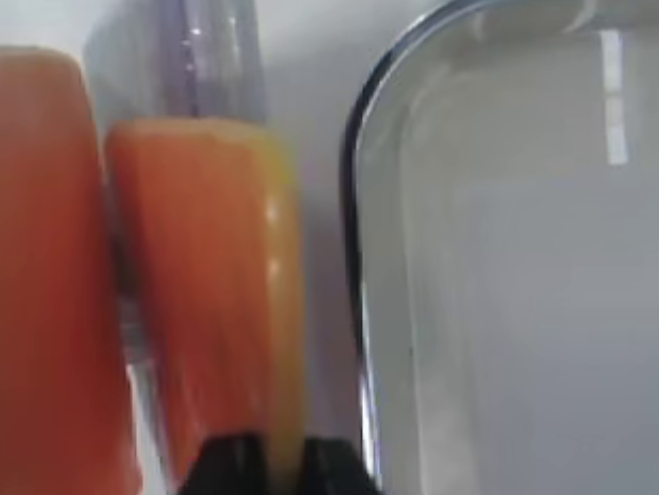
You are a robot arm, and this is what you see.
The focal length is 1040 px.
The photo places the point at (x=512, y=353) at a depth of 20.4 centimetres.
The point at (x=628, y=5) has a depth from the camera of 17.7 centimetres.
Looking through the camera, the point at (x=30, y=39) is about 18.8 centimetres away.
